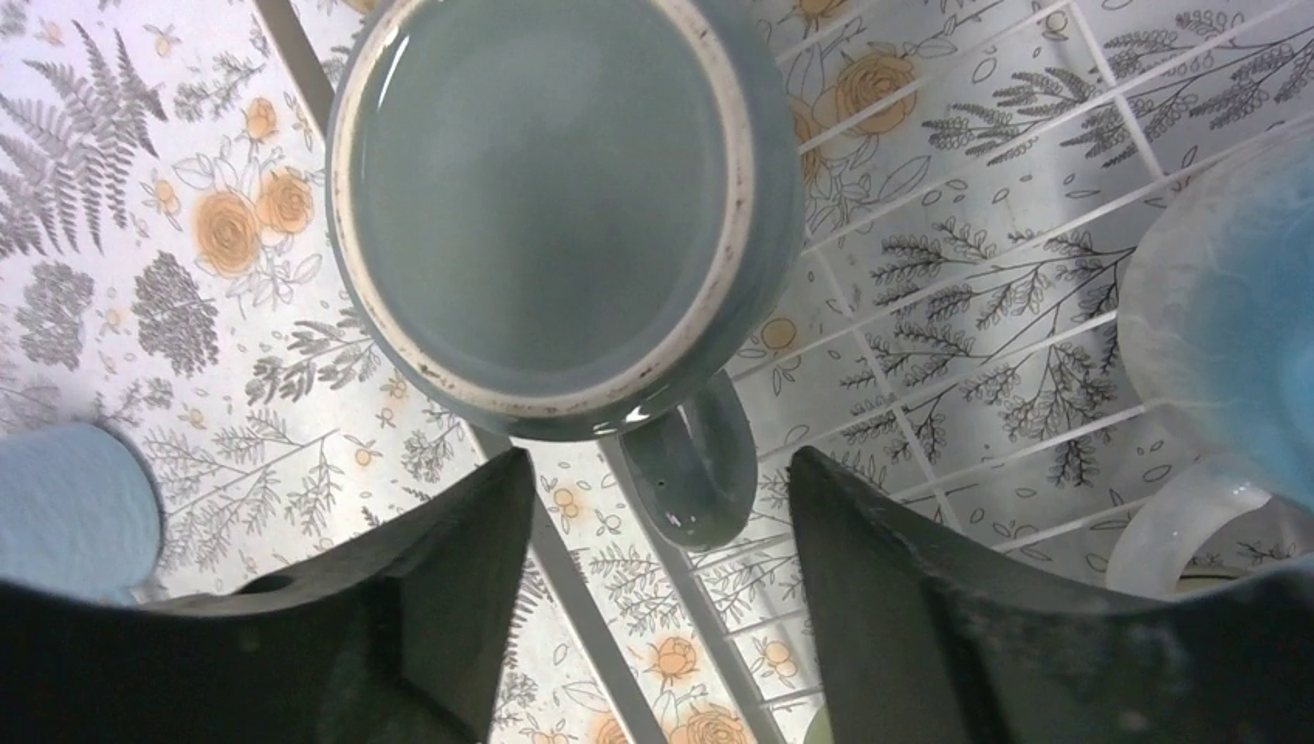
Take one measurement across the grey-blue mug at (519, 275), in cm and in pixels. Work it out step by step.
Physical size: about 9.4 cm
Edges: (343, 275), (786, 275)
Size in the image = 786 - 343 = 443 px
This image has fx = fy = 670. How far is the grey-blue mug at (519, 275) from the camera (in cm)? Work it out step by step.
Distance = focal length * physical size / size in the image = 670 * 9.4 / 443 = 14.2 cm
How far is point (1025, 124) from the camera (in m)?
0.214
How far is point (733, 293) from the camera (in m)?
0.122
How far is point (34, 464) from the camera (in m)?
0.331
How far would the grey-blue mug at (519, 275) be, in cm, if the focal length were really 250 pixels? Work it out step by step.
Distance = focal length * physical size / size in the image = 250 * 9.4 / 443 = 5.3 cm
